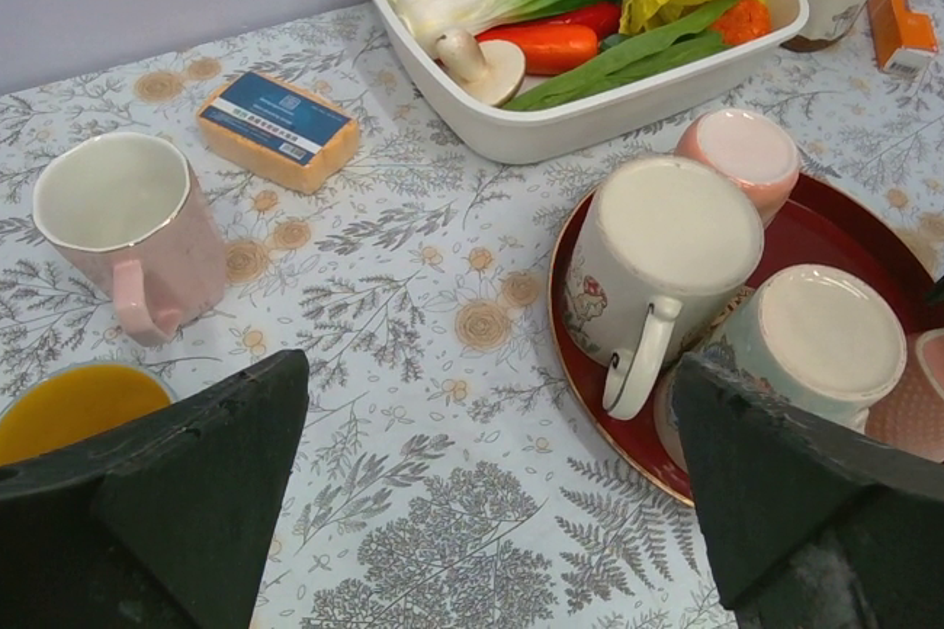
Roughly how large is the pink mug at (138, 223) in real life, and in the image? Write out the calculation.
Actual size ≈ 12.3 cm
Opposite edges: (74, 148), (210, 309)
Size in the image = √((210 − 74)² + (309 − 148)²) = 211 px
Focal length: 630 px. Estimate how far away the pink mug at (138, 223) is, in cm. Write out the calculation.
Distance from the camera = focal length × actual size / size in the image = 630 × 12.3 / 211 = 36.7 cm
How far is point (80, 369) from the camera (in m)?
0.286
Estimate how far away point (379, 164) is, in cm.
51.0
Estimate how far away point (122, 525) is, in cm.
7.6
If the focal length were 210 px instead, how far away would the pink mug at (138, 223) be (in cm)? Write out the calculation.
Distance from the camera = focal length × actual size / size in the image = 210 × 12.3 / 211 = 12.2 cm
